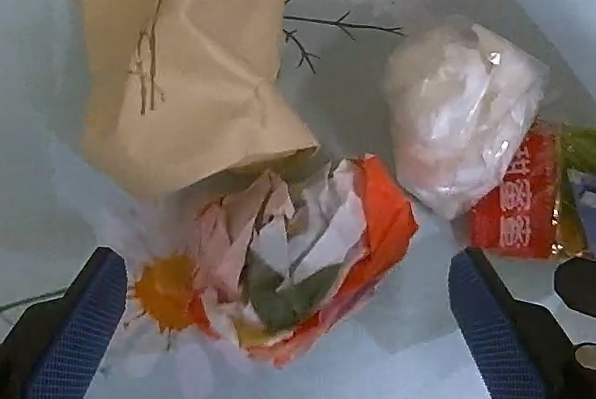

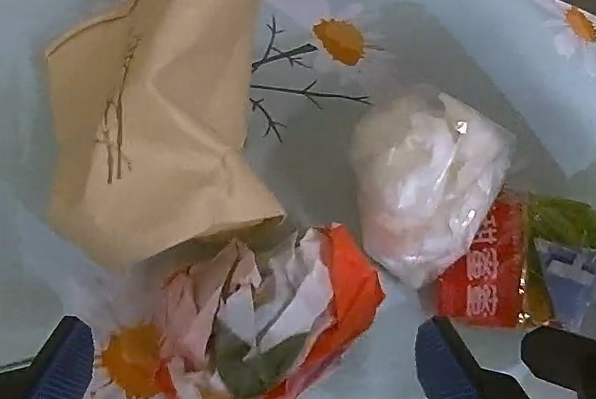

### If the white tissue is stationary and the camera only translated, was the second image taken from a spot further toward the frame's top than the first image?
Yes

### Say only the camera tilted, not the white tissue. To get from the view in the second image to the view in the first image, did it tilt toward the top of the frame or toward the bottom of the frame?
Toward the bottom of the frame

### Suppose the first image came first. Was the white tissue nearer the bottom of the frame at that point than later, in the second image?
No

